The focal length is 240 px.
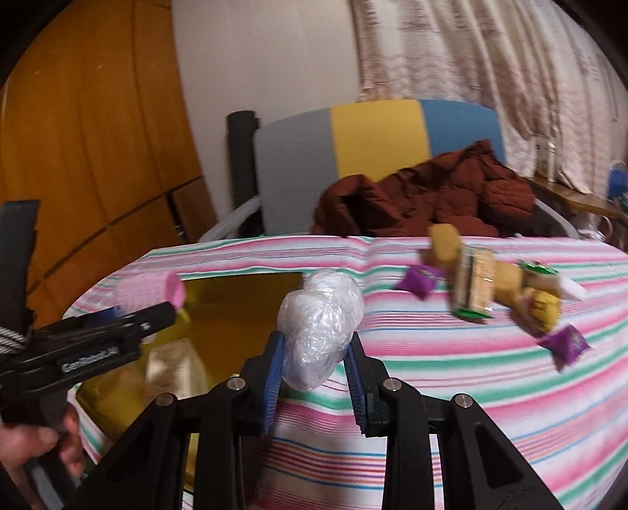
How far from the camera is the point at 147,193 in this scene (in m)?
0.933

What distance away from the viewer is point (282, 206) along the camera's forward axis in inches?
41.41

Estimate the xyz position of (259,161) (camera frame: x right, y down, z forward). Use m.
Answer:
(-0.244, -0.527, 1.012)

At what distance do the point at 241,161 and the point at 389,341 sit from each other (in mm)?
1159

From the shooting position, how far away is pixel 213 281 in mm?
362

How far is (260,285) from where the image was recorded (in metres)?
0.342

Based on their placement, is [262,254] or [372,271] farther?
[262,254]

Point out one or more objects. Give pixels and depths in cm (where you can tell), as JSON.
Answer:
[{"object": "gold box", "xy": [236, 314], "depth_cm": 35.1}, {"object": "striped tablecloth", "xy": [472, 390]}, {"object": "roller", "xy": [151, 292], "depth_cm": 16.6}]

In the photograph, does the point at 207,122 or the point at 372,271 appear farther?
the point at 207,122

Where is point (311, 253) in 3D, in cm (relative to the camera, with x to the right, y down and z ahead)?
(-0.2, -4.1, 46.2)

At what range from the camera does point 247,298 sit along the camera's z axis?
14.20 inches

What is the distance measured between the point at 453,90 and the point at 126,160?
1589mm

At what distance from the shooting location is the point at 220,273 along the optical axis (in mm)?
476

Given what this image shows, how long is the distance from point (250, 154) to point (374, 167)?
0.629 meters

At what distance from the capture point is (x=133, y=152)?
0.800m

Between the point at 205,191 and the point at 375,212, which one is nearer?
the point at 375,212

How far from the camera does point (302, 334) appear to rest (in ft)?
0.348

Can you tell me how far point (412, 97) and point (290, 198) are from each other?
791 millimetres
